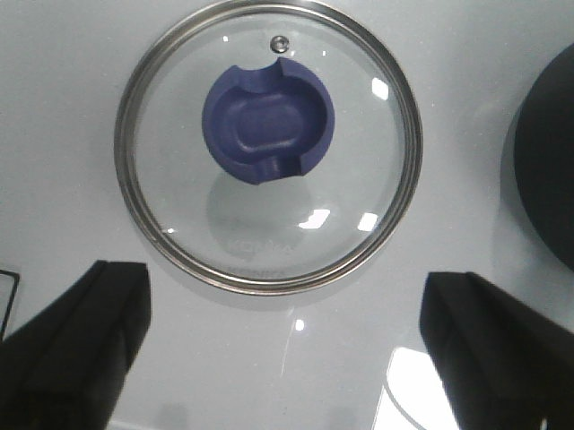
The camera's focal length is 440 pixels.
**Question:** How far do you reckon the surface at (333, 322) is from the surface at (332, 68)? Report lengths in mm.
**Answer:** 151

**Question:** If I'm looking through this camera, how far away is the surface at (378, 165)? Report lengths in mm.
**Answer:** 262

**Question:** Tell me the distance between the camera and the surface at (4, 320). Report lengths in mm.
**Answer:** 247

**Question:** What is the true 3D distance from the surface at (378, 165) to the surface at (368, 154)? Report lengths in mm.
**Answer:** 9

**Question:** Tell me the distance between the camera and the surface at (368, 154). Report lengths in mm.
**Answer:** 262

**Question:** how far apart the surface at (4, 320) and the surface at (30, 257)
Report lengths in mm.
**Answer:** 37

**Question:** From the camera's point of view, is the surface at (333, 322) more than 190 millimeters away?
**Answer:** yes

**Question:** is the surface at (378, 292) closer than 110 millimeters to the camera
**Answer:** no

